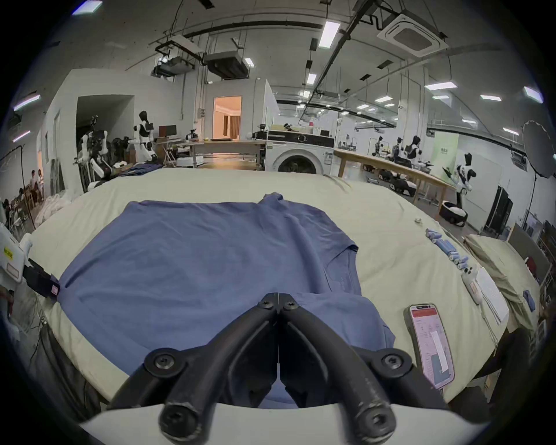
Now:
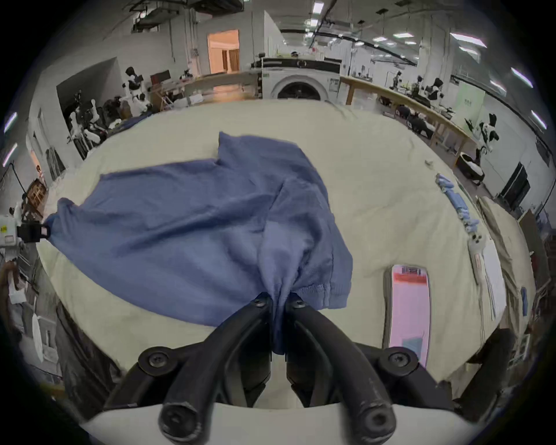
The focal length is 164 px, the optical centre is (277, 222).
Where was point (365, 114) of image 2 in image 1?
[358, 184]
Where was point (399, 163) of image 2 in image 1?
[395, 226]
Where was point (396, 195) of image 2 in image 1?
[398, 253]
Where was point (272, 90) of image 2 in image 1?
[273, 162]
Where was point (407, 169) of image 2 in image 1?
[402, 230]
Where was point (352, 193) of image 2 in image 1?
[366, 256]
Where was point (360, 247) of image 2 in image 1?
[382, 297]
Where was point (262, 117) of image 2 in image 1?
[274, 189]
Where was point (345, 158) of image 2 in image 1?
[353, 228]
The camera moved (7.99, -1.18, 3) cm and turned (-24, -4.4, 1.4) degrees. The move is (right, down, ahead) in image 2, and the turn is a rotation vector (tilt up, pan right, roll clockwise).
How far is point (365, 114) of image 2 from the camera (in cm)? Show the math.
Same point in image 1: (358, 184)
Lens distortion: too large to triangulate
Depth ≈ 64.0 cm
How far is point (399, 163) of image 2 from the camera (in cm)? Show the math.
Same point in image 1: (395, 226)
Lens distortion: too large to triangulate
Depth ≈ 35.5 cm
